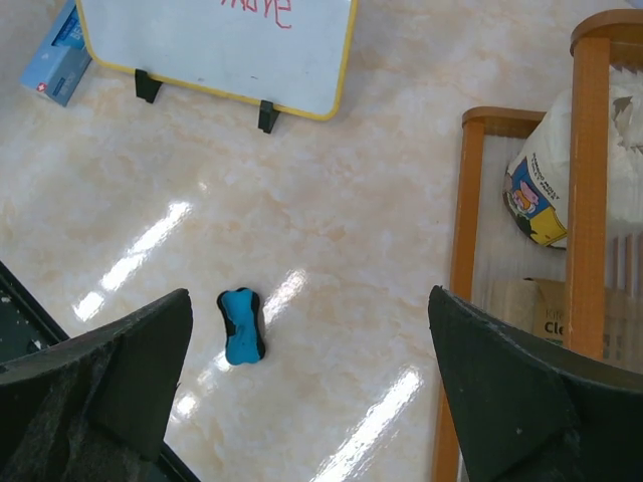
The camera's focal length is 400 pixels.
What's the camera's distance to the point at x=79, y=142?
0.462 m.

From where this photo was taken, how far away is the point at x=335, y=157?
0.439 m.

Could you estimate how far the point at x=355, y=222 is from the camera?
0.424 m.

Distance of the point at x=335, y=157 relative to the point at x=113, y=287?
0.284 m.

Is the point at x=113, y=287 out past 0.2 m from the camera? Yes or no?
Yes.

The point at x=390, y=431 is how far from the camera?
0.386 m.

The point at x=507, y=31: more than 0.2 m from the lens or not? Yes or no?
Yes.

